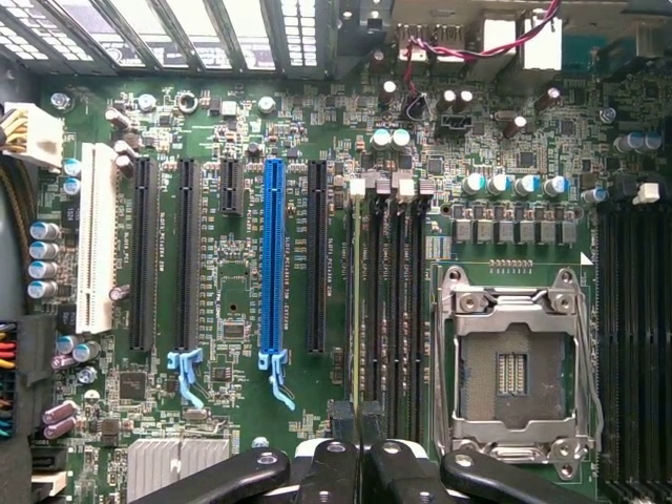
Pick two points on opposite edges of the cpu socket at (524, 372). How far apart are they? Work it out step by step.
Actual size: about 7.8 cm
Endpoints: (434, 370), (592, 375)
Size in pixels = sqrt((592 - 434)^2 + (375 - 370)^2) = 158 px
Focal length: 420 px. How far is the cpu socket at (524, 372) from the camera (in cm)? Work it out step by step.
Depth = focal length * actual size / size in pixels = 420 * 7.8 / 158 = 20.7 cm
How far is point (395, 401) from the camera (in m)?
0.200
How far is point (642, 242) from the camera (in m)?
0.205
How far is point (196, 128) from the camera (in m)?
0.204
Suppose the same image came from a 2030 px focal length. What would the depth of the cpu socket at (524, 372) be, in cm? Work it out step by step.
Depth = focal length * actual size / size in pixels = 2030 * 7.8 / 158 = 100.2 cm
